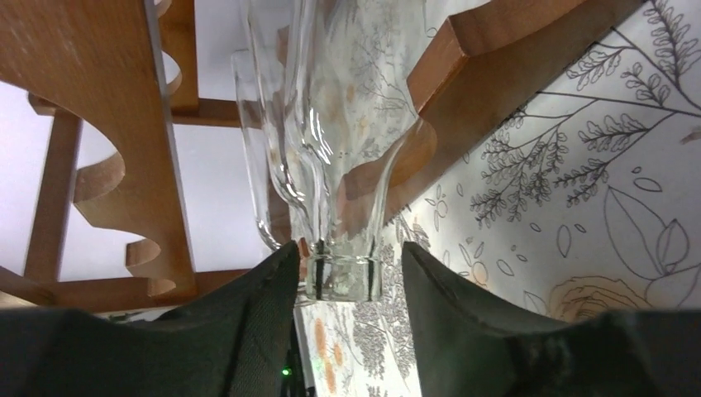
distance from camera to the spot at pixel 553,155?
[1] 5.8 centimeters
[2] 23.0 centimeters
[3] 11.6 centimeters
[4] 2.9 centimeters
3
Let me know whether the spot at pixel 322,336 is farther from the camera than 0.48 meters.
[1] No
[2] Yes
1
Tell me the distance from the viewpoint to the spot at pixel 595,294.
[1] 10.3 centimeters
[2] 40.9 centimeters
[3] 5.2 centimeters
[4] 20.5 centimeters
1
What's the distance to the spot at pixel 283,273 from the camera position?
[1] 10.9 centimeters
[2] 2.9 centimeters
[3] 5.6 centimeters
1
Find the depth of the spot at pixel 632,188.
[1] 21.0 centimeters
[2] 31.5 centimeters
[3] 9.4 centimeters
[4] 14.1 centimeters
3
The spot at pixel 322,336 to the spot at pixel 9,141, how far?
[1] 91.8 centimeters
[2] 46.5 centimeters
2
